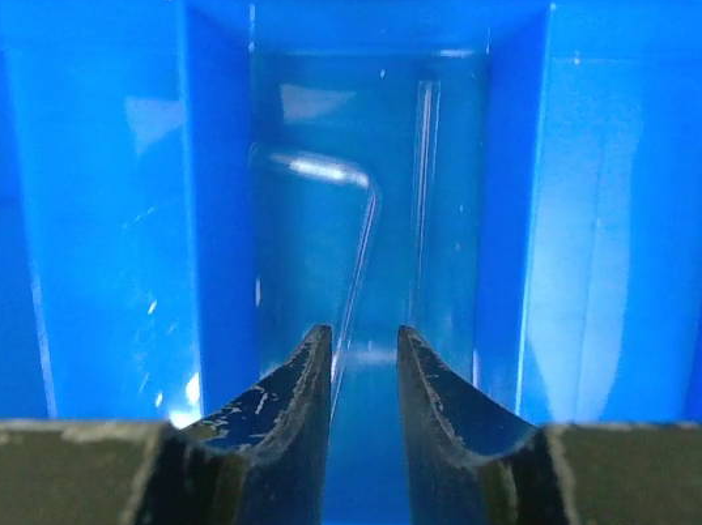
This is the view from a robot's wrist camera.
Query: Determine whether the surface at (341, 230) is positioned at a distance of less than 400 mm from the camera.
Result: Yes
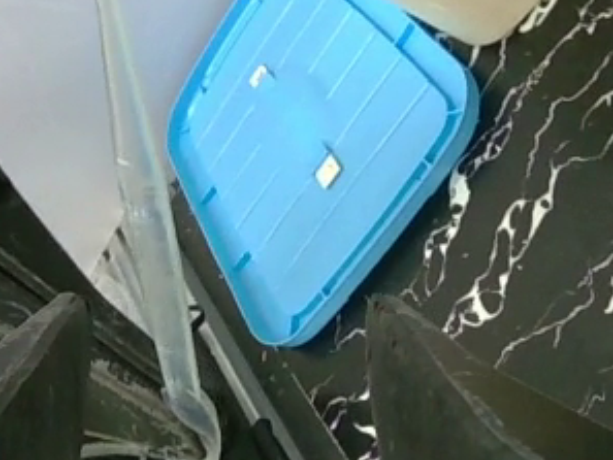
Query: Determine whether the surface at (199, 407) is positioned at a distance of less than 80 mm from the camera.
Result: No
